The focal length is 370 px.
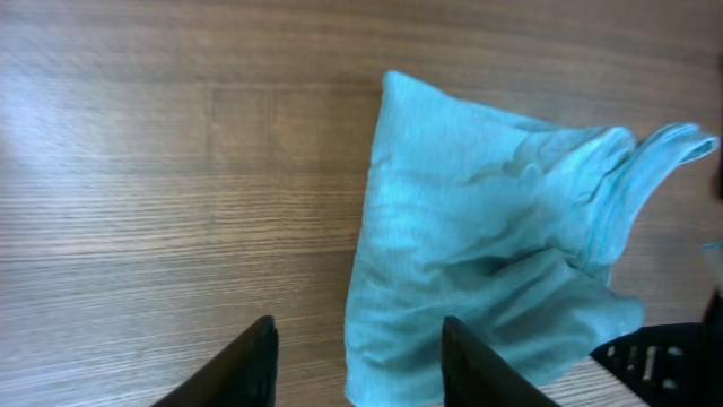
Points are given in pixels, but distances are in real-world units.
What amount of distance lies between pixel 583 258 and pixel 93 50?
0.33 meters

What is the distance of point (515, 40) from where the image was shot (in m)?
0.27

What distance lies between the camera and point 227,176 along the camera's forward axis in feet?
0.73

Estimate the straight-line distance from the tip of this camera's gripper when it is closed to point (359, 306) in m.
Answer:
0.13

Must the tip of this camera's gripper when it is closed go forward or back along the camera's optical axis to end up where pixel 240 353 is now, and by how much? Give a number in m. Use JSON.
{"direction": "back", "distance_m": 0.023}

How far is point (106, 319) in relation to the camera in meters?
0.21

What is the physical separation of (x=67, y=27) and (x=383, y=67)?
0.18 metres

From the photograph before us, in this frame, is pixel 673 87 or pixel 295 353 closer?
pixel 295 353

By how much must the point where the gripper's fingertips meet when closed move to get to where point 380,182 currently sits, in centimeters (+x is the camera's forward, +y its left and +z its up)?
(12.0, -1.2, 4.7)

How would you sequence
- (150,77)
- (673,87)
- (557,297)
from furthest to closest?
(673,87) → (557,297) → (150,77)

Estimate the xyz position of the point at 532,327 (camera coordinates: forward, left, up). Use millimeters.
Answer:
(226, -106, -76)

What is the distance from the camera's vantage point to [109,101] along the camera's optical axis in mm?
202

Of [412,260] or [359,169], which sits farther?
[359,169]

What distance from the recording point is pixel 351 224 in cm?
25.0

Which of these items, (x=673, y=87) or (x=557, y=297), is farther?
(x=673, y=87)

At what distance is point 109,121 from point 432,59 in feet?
0.67

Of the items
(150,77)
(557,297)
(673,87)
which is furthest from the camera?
(673,87)

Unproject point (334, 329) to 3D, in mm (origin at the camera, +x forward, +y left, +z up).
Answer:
(256, 19, -87)

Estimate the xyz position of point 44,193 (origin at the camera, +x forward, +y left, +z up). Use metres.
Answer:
(0.199, 0.174, 0.006)

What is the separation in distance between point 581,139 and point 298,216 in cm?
19.1

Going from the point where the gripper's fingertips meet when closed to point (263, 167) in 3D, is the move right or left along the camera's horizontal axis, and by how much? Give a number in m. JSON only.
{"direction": "left", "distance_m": 0.060}

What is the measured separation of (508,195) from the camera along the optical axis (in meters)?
0.23

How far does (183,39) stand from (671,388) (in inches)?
14.27

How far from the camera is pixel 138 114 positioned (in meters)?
0.21

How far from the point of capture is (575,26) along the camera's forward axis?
0.918ft

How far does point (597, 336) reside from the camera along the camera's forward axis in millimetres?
220

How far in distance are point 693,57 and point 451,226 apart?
28.9 centimetres
